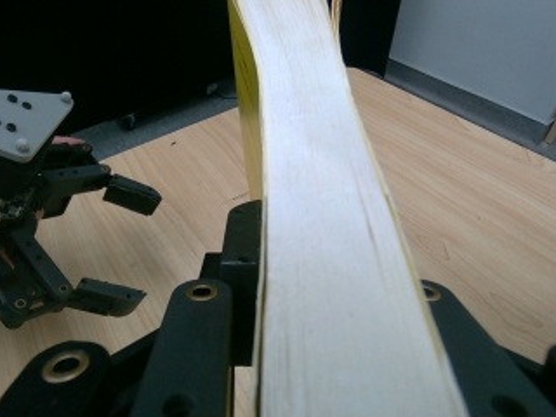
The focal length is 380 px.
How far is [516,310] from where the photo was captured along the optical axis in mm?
280

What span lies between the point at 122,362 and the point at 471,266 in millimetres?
304

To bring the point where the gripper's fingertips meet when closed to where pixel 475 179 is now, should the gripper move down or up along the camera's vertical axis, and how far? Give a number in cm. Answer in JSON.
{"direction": "up", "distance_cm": 3.5}

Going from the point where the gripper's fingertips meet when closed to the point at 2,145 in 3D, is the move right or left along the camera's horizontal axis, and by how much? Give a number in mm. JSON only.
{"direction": "left", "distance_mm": 130}

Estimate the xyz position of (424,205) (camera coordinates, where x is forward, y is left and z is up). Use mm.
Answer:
(356, -135, 2)

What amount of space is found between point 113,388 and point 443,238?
316mm

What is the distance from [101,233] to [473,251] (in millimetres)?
324

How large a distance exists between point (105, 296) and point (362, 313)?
0.613 feet

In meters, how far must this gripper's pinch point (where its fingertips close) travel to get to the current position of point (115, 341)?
0.21

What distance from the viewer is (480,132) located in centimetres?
43.4

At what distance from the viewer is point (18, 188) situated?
195mm

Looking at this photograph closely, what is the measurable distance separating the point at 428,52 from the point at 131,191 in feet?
5.13

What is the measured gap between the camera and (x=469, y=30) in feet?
4.49

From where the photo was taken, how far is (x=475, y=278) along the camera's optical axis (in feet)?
0.98

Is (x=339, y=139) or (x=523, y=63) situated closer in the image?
(x=339, y=139)

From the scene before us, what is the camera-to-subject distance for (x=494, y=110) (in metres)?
1.44

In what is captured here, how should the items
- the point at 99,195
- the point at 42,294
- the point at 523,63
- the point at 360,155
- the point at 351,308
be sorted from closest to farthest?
the point at 351,308 → the point at 360,155 → the point at 42,294 → the point at 99,195 → the point at 523,63

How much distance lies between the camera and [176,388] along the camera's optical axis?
5.1 cm

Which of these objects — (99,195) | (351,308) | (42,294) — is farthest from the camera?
(99,195)

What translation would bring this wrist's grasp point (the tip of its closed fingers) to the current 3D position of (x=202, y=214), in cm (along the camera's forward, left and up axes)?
(24.1, 7.5, 0.1)

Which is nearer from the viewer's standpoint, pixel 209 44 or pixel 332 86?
pixel 332 86

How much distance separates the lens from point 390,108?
477 millimetres

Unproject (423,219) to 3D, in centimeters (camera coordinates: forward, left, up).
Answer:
(34.4, -12.9, -1.0)

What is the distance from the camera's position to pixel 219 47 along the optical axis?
1.46 meters

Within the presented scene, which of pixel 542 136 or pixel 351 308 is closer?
pixel 351 308

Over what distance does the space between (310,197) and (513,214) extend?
333mm

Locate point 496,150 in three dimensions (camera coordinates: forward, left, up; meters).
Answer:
(0.412, -0.232, 0.062)
